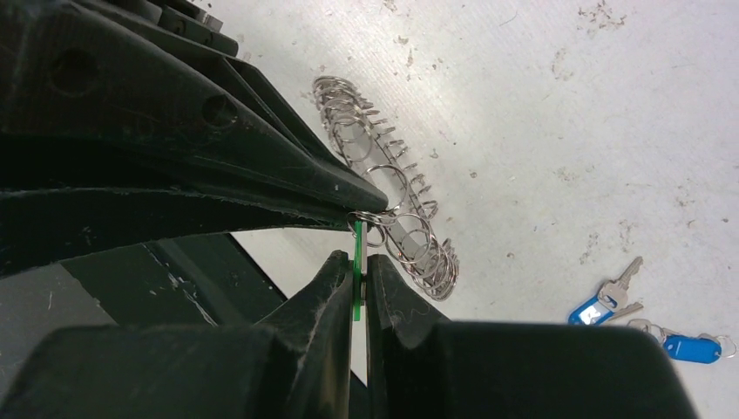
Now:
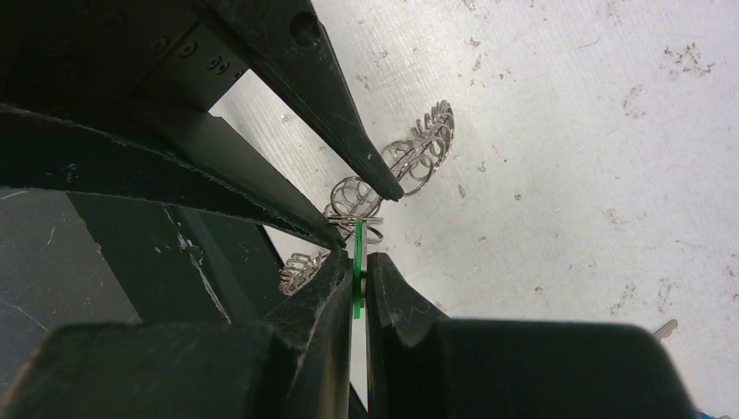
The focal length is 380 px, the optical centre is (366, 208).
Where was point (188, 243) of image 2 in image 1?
[179, 280]
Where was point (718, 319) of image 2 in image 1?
[678, 247]
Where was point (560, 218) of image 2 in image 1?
[516, 186]
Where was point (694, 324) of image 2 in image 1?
[658, 256]
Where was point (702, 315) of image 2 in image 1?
[663, 247]
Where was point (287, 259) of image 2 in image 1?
[274, 276]
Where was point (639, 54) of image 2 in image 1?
[556, 20]
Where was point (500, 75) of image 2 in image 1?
[433, 65]
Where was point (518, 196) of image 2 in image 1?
[473, 174]
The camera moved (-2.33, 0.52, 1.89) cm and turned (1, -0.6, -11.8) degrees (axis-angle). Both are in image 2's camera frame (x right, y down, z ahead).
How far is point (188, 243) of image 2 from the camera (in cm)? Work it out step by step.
Match in image 1: (179, 280)
Lens distortion: small
Without the rotation = (179, 280) rotated by (-1, 0.6, 11.8) degrees = (172, 247)
Shift in x = 172 - 188 = -16 px
Pixels from centre = 172 - 366 = -194 px
Depth = (focal length · move right - pixels from centre · move ahead) / shift = (380 · (-2.33) - (-194) · 1.89) / (-16) = (-885.4 - (-366.66)) / (-16) = -518.74 / (-16) = 32.4 cm
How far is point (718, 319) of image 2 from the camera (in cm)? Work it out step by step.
Match in image 1: (678, 247)
Lens distortion: small
Without the rotation = (678, 247) rotated by (-1, 0.6, 11.8) degrees = (670, 318)
Shift in x = 670 - 718 = -48 px
Pixels from centre = 670 - 366 = 304 px
Depth = (focal length · move right - pixels from centre · move ahead) / shift = (380 · (-2.33) - 304 · 1.89) / (-48) = (-885.4 - 574.56) / (-48) = -1459.96 / (-48) = 30.4 cm
